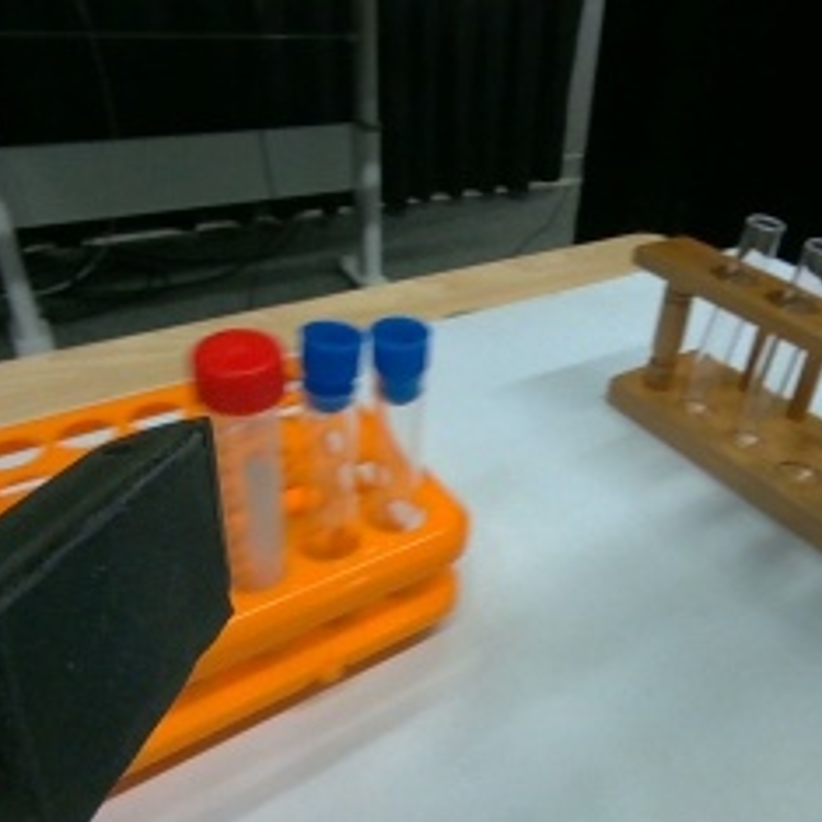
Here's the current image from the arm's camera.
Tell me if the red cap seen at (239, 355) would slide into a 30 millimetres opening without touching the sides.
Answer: yes
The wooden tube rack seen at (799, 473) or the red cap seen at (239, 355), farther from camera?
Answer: the wooden tube rack
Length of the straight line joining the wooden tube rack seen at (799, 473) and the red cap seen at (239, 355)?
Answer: 25.0 centimetres
